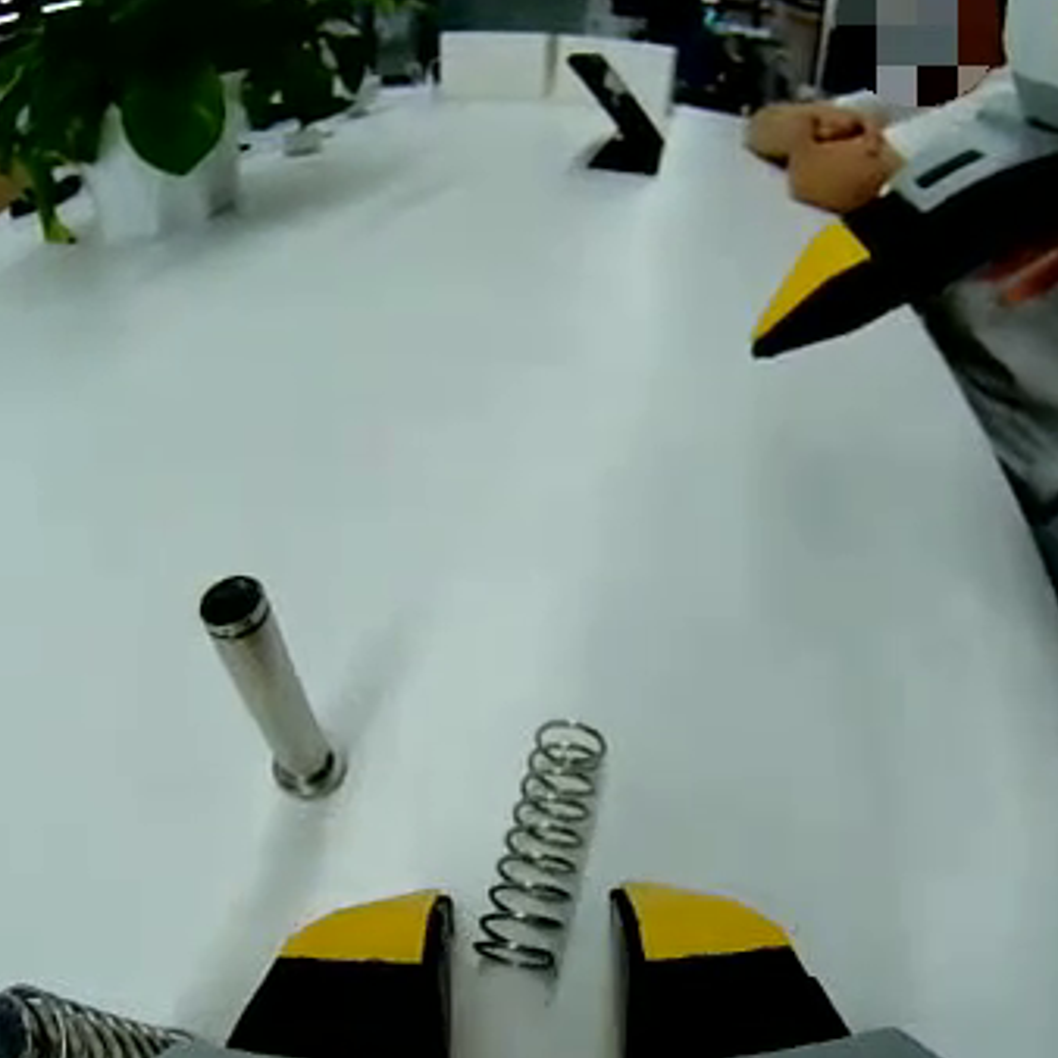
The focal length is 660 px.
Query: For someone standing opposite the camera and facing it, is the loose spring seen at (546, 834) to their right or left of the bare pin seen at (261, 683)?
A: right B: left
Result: B: left
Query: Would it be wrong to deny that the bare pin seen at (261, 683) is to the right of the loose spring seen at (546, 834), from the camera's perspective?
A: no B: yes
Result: A: no
